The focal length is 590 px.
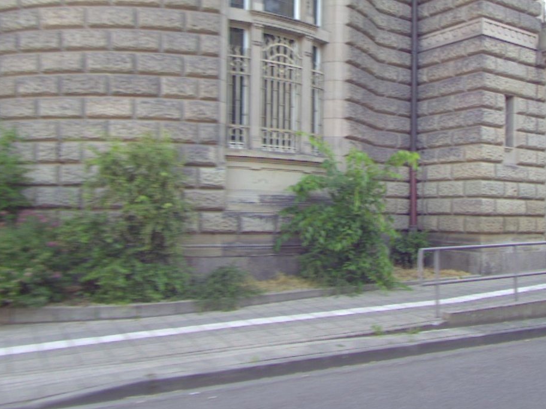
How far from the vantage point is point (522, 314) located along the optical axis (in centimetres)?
795

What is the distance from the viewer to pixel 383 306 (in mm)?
7949

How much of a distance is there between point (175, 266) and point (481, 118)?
22.3 feet

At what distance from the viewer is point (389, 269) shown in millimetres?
10695

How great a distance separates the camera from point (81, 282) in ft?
26.7

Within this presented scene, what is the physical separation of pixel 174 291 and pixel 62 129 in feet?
10.5

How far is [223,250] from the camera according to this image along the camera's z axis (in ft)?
31.2

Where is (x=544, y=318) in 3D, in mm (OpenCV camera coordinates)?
(3640, 1471, 7831)

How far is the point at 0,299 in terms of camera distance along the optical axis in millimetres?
7552

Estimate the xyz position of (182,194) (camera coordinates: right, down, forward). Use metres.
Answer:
(-1.42, -0.15, 9.36)

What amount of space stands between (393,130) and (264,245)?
4.62 metres

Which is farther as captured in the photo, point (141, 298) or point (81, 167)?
point (81, 167)

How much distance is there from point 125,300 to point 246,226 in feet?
8.58

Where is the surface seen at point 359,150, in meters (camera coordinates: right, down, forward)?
(1.70, -1.03, 11.59)

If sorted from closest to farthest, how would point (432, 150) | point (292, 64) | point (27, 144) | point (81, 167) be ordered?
point (81, 167), point (27, 144), point (292, 64), point (432, 150)

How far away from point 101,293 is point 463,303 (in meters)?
4.73

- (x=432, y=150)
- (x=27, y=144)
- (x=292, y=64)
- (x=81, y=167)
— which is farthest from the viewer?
(x=432, y=150)

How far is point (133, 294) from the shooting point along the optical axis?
7887 millimetres

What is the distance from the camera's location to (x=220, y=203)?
9.61m

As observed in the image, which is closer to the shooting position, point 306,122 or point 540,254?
point 306,122

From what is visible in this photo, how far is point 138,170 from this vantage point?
8.28m

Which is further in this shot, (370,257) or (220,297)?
(370,257)

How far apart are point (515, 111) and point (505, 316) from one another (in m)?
5.83
